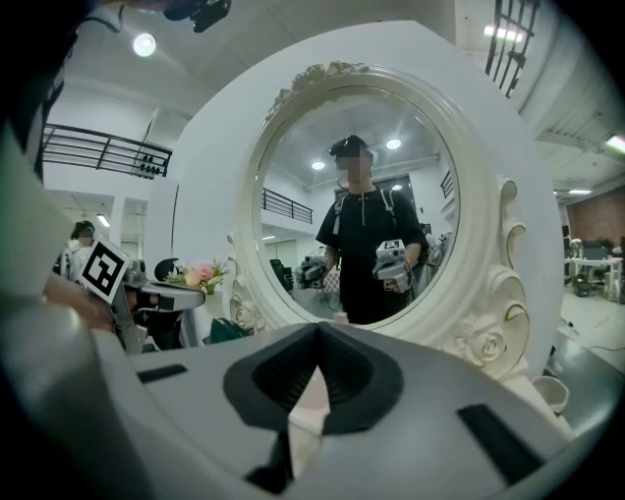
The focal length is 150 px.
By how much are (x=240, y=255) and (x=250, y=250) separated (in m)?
0.03

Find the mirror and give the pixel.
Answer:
(361, 215)

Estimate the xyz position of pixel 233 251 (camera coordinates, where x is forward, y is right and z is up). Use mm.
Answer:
(394, -225, -6)

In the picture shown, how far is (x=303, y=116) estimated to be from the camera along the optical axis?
1.111 ft

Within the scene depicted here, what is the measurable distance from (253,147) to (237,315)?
475 mm

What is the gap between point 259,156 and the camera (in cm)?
37.5

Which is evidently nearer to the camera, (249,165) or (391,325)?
(391,325)

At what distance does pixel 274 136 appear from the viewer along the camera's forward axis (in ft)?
1.19

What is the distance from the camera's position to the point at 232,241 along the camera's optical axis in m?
0.39

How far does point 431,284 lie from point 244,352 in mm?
260

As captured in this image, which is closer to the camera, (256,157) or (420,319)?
(420,319)

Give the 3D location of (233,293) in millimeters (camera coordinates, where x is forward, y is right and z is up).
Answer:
(403, -235, -128)

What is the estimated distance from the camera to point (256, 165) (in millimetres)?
381

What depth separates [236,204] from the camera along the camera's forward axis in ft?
1.27

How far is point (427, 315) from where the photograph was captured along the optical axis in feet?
0.55

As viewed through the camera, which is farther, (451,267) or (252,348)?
(451,267)

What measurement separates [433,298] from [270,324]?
1.041 ft

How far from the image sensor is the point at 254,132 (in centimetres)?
39.0
